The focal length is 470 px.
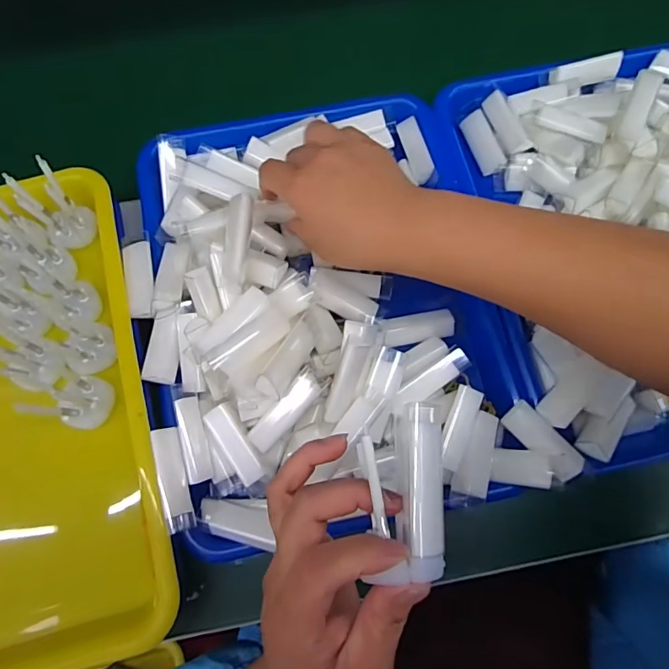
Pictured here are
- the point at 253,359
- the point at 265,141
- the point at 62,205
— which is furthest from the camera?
the point at 265,141

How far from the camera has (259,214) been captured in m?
0.35

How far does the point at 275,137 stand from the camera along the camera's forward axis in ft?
1.26

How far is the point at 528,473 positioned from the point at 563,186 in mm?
227

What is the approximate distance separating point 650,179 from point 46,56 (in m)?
1.00

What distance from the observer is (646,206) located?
36.5cm

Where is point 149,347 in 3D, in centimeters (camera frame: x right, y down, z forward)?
(-12.8, 0.9, 32.9)

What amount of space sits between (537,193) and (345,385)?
0.764 feet

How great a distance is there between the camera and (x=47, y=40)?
86.0 centimetres

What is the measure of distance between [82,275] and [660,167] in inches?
17.52

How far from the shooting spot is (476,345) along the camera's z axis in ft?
1.17

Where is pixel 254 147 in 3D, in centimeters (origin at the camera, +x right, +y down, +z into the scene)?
(-6.3, -14.6, 37.0)

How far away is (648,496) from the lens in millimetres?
371

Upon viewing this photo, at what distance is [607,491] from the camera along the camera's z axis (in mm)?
397

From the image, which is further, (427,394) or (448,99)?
(448,99)

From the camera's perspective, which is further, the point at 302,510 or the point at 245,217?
the point at 245,217

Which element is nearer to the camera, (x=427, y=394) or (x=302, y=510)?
(x=302, y=510)

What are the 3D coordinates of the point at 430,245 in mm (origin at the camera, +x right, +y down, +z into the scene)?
(56, -51, 273)

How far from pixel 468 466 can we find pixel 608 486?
0.17m

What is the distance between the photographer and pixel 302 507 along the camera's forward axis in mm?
212

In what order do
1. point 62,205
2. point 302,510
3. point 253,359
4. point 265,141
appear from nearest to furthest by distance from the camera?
point 302,510
point 253,359
point 62,205
point 265,141

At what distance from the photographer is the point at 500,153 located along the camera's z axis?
399 mm

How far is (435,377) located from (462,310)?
61mm
